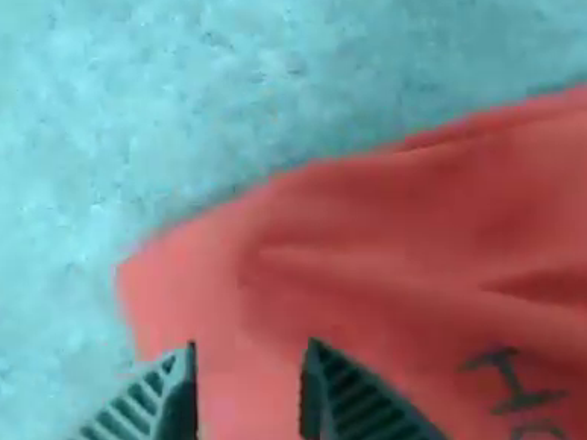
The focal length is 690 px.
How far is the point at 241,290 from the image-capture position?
21.1 centimetres

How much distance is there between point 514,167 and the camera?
0.640ft

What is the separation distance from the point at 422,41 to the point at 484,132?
1.41 inches

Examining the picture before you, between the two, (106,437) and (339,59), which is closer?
(106,437)

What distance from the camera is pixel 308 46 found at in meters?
0.221

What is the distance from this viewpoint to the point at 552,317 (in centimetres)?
18.7

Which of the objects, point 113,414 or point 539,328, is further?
point 539,328

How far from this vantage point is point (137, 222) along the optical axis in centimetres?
22.9

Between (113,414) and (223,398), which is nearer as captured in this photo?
(113,414)

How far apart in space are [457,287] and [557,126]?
5.1 centimetres

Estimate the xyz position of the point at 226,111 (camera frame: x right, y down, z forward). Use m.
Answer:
(-0.022, -0.035, 0.226)

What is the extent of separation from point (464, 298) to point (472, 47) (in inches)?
2.95

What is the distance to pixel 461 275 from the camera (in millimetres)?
195

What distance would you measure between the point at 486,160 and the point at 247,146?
7.4cm

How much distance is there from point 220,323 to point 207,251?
23 mm

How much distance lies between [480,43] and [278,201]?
75 mm

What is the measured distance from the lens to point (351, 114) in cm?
21.9

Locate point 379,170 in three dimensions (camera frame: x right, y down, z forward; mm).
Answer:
(25, -14, 202)

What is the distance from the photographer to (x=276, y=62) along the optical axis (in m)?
0.223

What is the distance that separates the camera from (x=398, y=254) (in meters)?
0.201

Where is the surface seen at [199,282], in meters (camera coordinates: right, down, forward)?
(-0.029, 0.020, 0.213)
